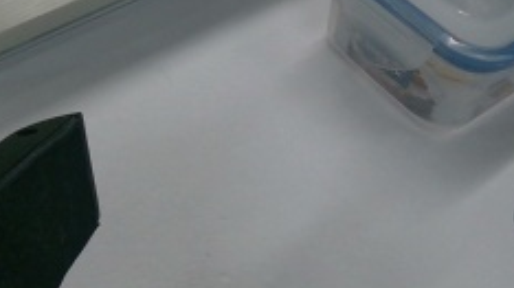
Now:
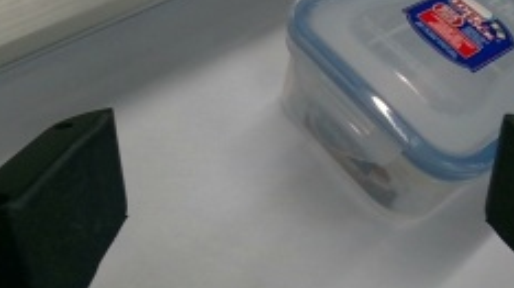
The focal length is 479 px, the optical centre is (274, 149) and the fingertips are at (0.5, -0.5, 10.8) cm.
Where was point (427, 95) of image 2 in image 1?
[458, 4]
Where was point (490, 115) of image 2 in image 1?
out of view
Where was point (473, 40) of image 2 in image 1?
out of view
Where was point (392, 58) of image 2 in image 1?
out of view
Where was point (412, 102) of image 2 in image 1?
[444, 10]
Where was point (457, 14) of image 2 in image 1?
out of view
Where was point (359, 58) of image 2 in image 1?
out of view
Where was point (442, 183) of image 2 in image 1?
[476, 77]
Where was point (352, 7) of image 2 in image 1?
out of view
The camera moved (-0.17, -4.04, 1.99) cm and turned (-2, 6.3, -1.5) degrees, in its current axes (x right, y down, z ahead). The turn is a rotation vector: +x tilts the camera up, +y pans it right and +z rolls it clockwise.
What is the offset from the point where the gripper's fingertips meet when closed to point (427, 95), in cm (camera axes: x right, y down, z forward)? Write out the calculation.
Match in image 1: (458, 4)
Lens distortion: small
Corrected for the turn = (458, 4) rotated by (2, -6.3, 1.5) degrees = (405, -5)
Shift in y = -5 - 95 = -100 px
Pixels from centre = -5 - 149 = -154 px
Depth = (focal length × move down - pixels from centre × move ahead) / shift = (479 × (-4.04) - (-154) × 1.99) / (-100) = (-1935.16 - (-306.46)) / (-100) = -1628.7 / (-100) = 16.3 cm
Right of the camera = (x - centre x) × depth / focal length = (427 - 274) × 16.3 / 479 = 5.2 cm
Down from the camera = (y - centre y) × depth / focal length = (95 - 149) × 16.3 / 479 = -1.8 cm
Offset = (right, down, depth) - fingertips = (5.2, -1.8, 16.3) - (0.5, -0.5, 10.8) = (4.7, -1.3, 5.5) cm
Is that point where the fingertips would close? no
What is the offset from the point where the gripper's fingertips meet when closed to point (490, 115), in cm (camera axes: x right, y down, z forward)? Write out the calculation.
Match in image 1: out of view, so can't triangulate
Estimated depth ≈ 15.9 cm
Right of the camera = (x - centre x) × depth / focal length = (490 - 274) × 15.9 / 479 = 7.2 cm
Down from the camera = (y - centre y) × depth / focal length = (115 - 149) × 15.9 / 479 = -1.1 cm
Offset = (right, down, depth) - fingertips = (7.2, -1.1, 15.9) - (0.5, -0.5, 10.8) = (6.7, -0.6, 5.1) cm
Is that point where the fingertips would close? no
